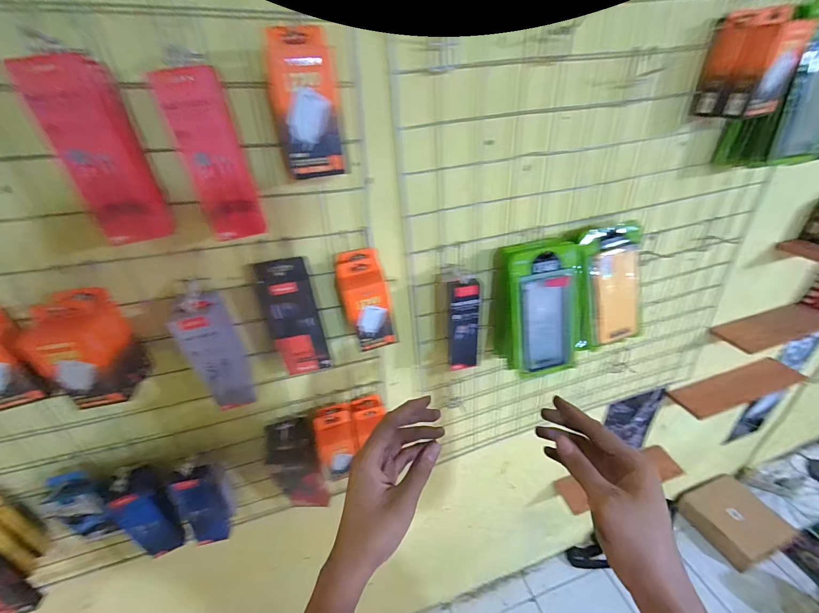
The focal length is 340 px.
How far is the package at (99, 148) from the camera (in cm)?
31.7
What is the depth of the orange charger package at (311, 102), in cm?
33.2
